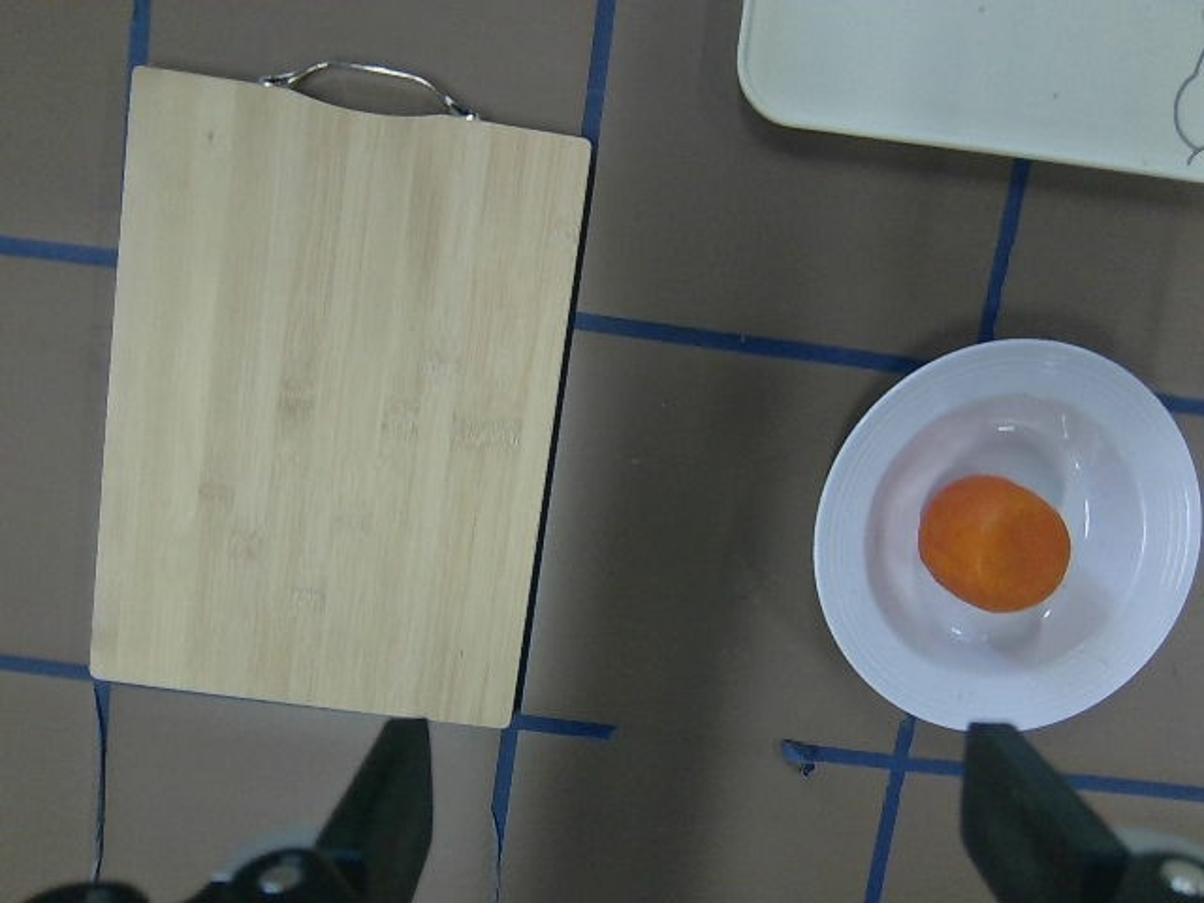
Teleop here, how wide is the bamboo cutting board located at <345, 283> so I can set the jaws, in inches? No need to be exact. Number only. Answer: 10
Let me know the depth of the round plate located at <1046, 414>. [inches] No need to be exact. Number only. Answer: 19
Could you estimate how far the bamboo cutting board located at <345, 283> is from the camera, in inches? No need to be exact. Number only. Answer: 19
